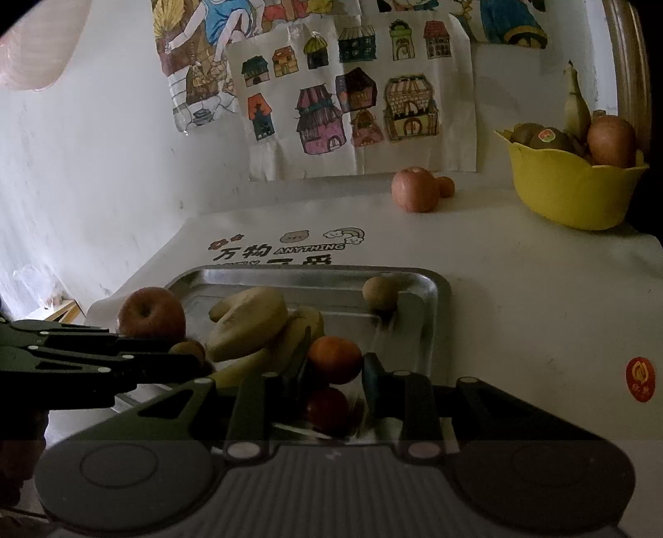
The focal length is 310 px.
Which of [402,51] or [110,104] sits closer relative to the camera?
[402,51]

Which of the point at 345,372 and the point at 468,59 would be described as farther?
the point at 468,59

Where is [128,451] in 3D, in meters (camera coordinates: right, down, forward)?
(-0.043, 0.034, 0.046)

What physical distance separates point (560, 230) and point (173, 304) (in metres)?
0.420

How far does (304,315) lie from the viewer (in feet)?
0.644

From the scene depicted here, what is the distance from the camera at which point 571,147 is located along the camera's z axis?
0.725ft

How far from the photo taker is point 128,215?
64.3 cm

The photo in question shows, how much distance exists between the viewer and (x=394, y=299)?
0.789 feet

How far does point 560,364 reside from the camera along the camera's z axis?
0.166m

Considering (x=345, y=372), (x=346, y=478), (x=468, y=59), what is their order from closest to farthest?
(x=346, y=478)
(x=345, y=372)
(x=468, y=59)

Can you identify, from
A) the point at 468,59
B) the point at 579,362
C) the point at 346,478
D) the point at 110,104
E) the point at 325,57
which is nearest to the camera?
the point at 346,478

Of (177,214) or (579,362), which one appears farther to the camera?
(177,214)

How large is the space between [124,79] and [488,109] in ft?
2.293

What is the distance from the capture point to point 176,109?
450 millimetres

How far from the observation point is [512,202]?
1.198ft

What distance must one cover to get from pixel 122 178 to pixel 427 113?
678 millimetres

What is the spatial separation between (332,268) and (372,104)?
0.920 ft

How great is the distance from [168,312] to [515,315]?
284 mm

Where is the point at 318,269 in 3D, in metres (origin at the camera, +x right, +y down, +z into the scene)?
(-0.015, -0.018, 0.293)

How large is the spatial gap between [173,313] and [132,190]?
0.562m

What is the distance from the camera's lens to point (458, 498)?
1.56 inches

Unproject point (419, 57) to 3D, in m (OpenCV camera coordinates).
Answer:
(0.124, -0.332, 0.334)

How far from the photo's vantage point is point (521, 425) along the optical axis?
6.0cm
